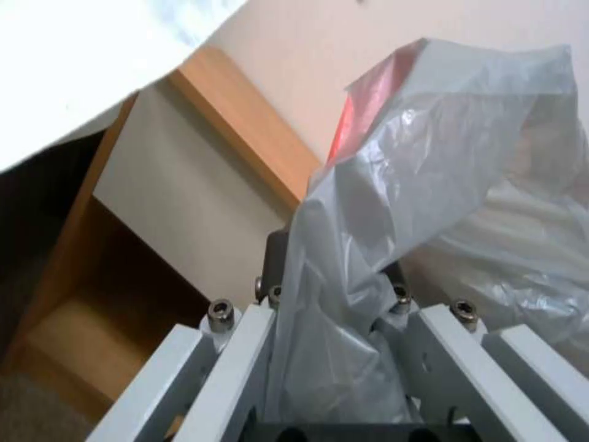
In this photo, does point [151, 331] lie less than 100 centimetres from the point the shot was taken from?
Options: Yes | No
Yes
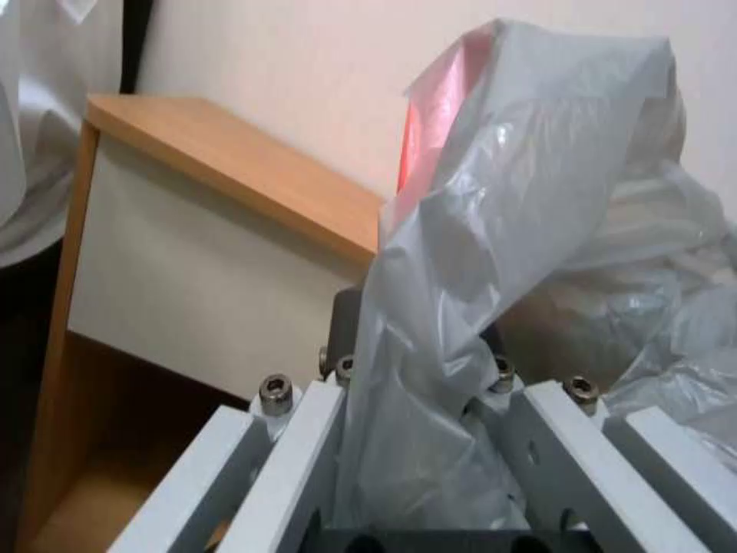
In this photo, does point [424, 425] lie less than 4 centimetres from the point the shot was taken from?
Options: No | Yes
No
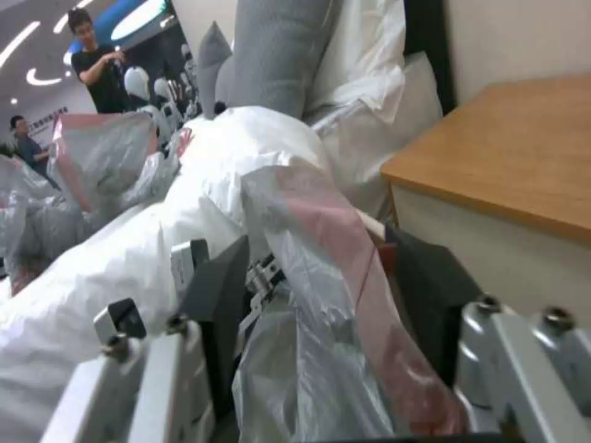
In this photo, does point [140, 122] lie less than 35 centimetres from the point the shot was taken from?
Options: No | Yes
No
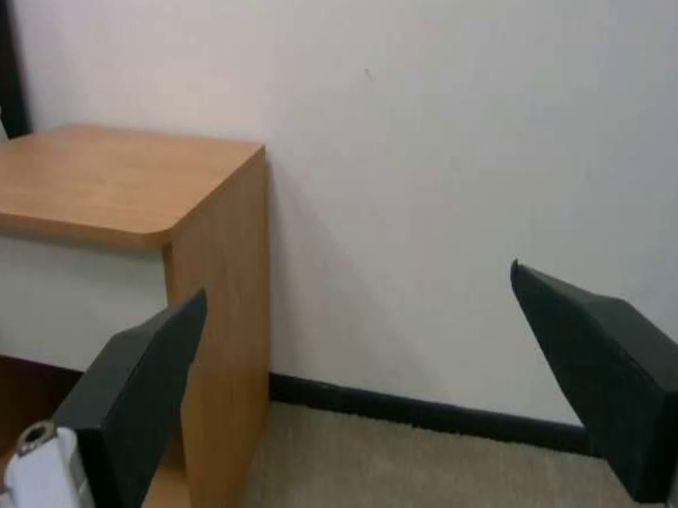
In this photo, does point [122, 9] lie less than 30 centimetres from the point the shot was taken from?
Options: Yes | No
No
